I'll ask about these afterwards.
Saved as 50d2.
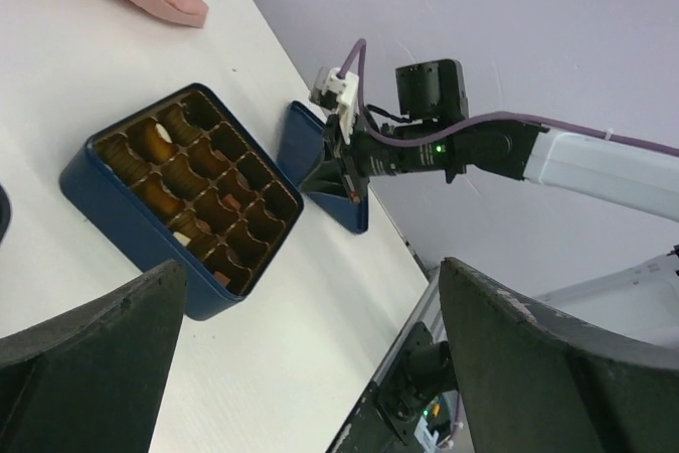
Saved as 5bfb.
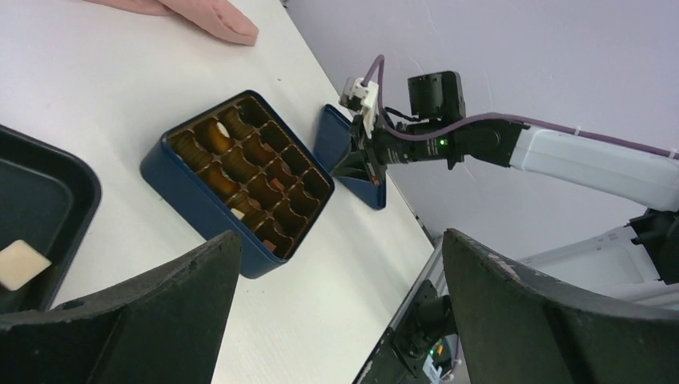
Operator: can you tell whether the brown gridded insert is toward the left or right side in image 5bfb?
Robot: left
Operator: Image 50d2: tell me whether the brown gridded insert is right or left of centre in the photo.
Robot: left
